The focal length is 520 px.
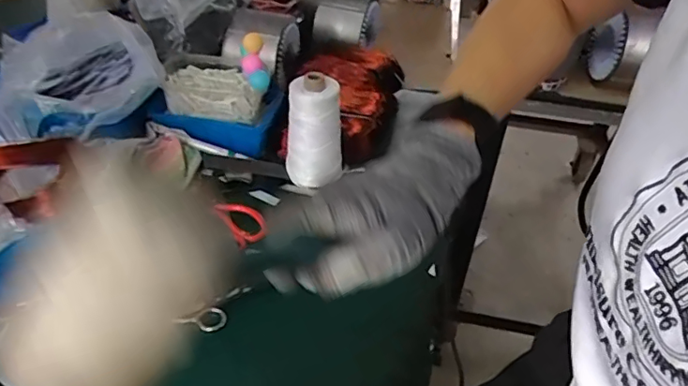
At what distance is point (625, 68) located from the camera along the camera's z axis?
924mm

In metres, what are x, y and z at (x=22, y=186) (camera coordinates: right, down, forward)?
(-0.410, -0.008, 0.669)

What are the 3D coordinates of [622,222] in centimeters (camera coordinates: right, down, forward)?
(12.3, 1.3, 23.2)

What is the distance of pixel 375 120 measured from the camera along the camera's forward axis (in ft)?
2.910

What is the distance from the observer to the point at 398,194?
0.294m

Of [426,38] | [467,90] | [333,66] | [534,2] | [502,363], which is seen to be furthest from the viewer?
[426,38]

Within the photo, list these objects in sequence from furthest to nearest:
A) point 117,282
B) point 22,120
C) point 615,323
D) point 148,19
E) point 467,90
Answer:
point 148,19 → point 22,120 → point 467,90 → point 615,323 → point 117,282

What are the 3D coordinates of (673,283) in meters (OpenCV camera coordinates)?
(0.129, 0.035, 0.205)

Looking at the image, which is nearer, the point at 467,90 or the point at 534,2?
the point at 467,90

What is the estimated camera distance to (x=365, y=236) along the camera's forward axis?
0.280 metres

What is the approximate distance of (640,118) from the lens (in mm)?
242

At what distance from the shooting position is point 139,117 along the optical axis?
0.775 meters

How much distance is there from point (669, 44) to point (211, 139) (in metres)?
0.682

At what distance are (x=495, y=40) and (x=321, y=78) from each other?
1.229ft

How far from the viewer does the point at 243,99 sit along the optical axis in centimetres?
83.1

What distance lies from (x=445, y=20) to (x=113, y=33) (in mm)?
1136

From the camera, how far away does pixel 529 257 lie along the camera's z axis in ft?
5.476

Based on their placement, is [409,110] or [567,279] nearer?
[409,110]

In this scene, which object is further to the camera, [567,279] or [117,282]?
[567,279]

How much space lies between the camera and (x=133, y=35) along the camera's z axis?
2.337ft

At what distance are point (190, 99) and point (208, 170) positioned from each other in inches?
4.41

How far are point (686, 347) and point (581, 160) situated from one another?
6.402ft

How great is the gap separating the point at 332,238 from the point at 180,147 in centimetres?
56.2
